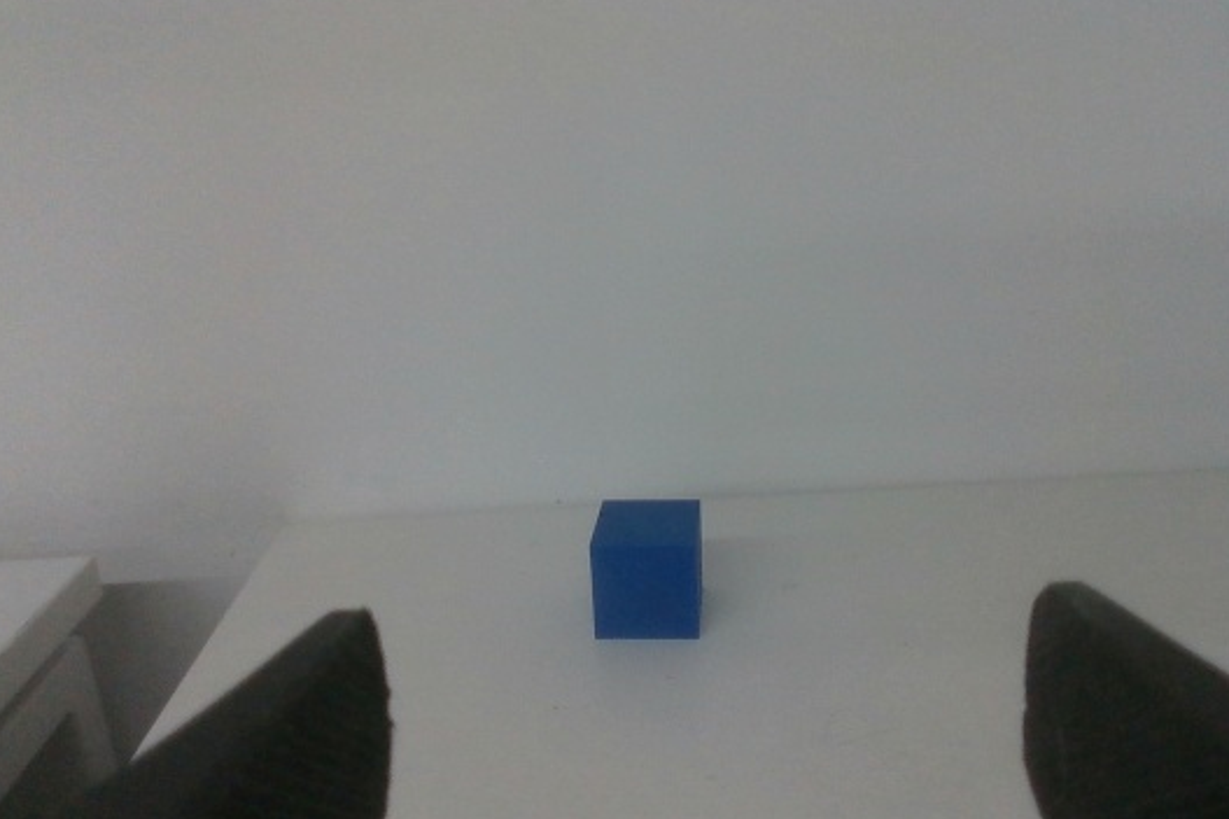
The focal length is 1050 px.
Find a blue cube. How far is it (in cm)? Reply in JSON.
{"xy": [647, 568], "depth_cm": 50.1}
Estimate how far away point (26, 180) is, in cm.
59.3
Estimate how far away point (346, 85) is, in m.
0.582
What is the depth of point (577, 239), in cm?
61.6
